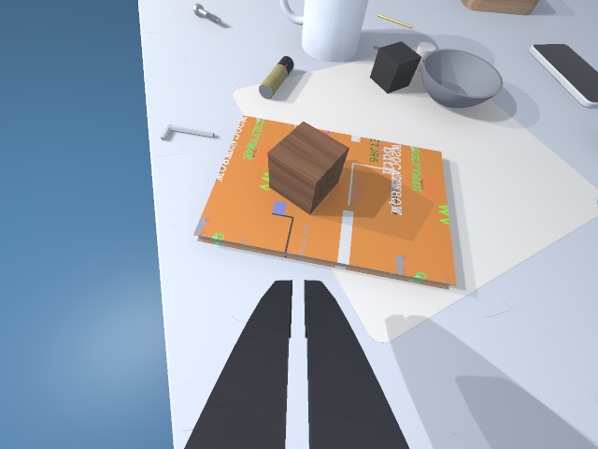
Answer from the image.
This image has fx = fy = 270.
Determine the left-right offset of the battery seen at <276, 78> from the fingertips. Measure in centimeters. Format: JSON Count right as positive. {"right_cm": -2.7}
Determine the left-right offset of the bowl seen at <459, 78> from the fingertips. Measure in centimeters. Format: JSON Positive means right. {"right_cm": 21.3}
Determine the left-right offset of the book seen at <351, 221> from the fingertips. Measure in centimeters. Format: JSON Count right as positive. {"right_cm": 4.6}
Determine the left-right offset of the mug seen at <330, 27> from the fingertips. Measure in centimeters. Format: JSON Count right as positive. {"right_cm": 3.9}
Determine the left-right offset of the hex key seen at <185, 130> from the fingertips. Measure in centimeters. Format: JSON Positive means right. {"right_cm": -12.0}
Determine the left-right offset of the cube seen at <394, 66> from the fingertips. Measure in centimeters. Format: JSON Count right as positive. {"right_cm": 11.3}
